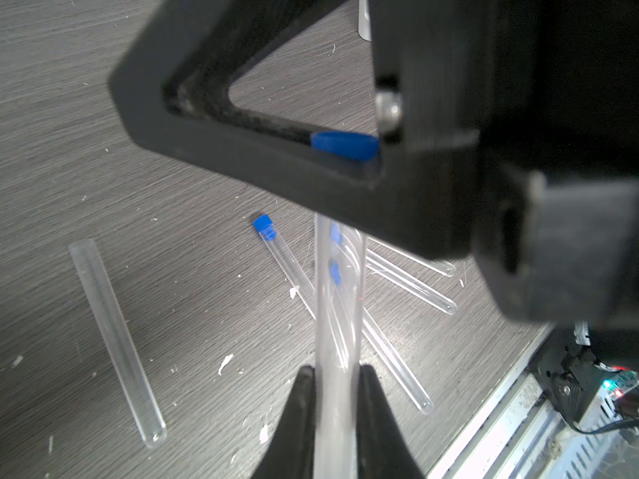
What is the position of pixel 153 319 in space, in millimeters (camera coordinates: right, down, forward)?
(-129, 58, 215)

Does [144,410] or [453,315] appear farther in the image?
[453,315]

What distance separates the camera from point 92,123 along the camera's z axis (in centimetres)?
23.5

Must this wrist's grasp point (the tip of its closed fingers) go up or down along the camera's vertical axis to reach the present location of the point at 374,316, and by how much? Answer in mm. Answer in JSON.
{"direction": "down", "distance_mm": 21}

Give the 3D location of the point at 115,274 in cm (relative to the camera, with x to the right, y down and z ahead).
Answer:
(-15.8, 2.5, 21.5)

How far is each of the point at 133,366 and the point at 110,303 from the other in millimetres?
47

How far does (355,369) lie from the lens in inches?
3.34

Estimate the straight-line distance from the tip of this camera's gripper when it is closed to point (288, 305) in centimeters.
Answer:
14.7

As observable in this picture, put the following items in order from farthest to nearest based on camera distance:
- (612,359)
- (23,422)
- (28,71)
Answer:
(612,359) > (28,71) > (23,422)

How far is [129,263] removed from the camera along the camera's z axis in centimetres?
21.9

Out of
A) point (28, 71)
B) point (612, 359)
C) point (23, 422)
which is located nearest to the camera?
point (23, 422)

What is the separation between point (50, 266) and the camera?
0.679 feet

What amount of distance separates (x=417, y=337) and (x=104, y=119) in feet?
1.12

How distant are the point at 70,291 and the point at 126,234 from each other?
2.03 inches

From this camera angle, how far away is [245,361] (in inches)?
8.80

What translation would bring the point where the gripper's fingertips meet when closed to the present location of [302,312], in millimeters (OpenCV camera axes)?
(-18, 13, 145)

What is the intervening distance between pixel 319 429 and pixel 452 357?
0.23m

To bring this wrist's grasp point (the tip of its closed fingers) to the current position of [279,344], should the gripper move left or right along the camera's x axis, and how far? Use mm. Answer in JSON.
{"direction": "left", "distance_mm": 37}

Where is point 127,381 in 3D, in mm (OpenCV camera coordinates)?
(-139, 96, 202)

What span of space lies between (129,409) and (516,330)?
36.8cm

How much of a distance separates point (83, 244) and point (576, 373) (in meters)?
0.49

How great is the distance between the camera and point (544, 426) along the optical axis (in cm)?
27.6

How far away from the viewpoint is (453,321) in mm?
277

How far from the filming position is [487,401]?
10.53 inches

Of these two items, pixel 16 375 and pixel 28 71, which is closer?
pixel 16 375

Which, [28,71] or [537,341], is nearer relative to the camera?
[28,71]

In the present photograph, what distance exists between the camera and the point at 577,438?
0.28 meters
